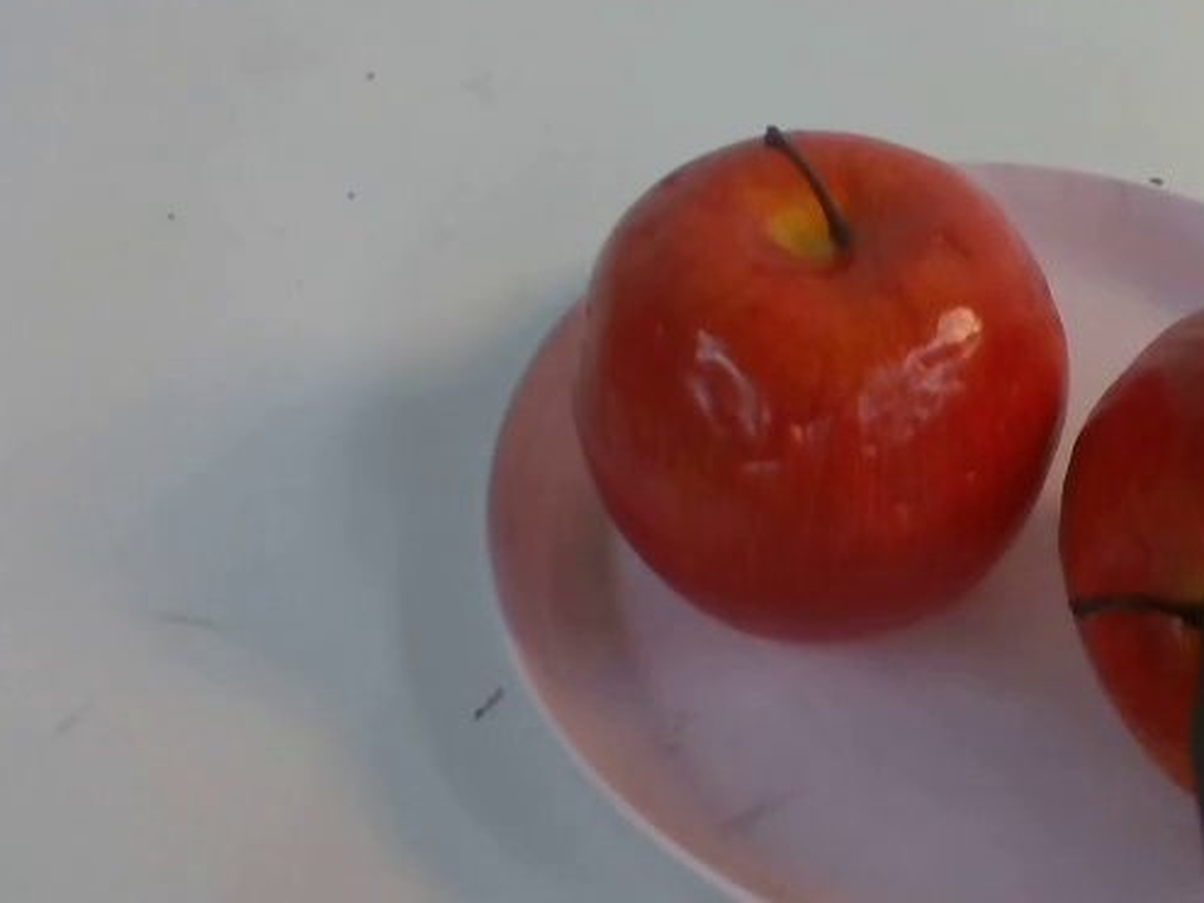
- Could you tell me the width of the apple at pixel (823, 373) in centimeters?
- The width of the apple at pixel (823, 373) is 7.5cm.
